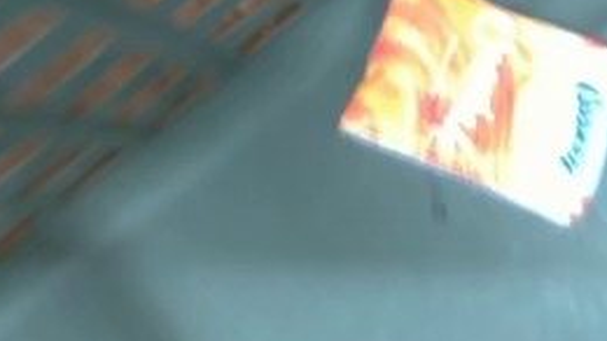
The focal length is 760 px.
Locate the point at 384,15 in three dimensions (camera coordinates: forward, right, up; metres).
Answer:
(0.243, 0.026, 0.051)

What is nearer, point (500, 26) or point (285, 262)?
point (500, 26)

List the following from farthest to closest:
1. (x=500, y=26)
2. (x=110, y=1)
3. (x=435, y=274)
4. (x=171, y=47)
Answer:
1. (x=435, y=274)
2. (x=500, y=26)
3. (x=171, y=47)
4. (x=110, y=1)

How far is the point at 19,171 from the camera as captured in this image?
0.212m

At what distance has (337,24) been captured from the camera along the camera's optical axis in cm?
24.5

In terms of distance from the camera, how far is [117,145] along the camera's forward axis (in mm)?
243

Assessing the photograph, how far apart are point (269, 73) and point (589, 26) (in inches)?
4.15

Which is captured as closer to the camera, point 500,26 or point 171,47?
point 171,47

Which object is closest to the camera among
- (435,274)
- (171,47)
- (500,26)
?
(171,47)

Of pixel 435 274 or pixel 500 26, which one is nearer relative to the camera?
pixel 500 26

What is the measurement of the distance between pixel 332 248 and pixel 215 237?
0.040 meters

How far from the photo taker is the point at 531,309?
0.815ft

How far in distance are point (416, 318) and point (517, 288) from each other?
3.5cm

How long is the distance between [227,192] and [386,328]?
0.070 meters

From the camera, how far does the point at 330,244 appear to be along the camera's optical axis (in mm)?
259

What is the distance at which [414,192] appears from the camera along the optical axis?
0.827ft

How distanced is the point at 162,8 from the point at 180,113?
0.254ft

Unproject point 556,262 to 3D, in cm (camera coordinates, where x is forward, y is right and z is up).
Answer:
(24.6, 8.3, -3.0)

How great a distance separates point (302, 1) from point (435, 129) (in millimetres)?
57

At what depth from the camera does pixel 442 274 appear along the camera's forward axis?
253 millimetres

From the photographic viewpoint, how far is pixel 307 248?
0.260 meters

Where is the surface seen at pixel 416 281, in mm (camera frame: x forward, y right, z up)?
(254, 38, -36)

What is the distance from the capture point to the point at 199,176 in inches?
10.35
